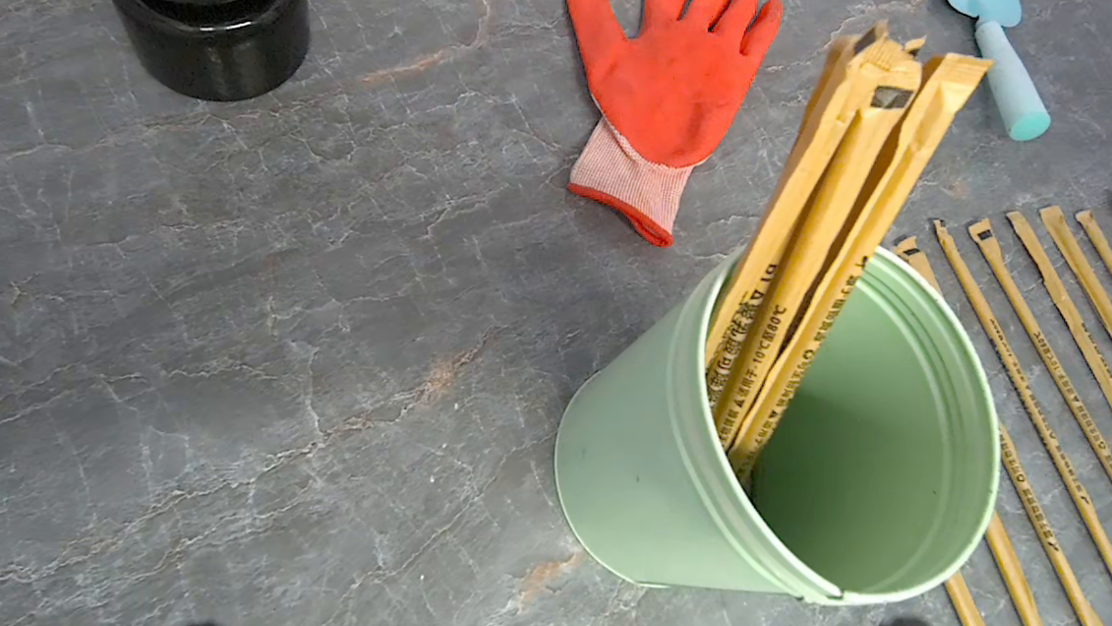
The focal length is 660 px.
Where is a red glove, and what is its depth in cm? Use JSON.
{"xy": [672, 78], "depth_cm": 41.7}
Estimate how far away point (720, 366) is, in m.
0.236
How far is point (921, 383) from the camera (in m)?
0.233
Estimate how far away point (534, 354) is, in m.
0.345
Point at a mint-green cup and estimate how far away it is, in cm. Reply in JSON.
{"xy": [861, 521], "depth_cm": 24.0}
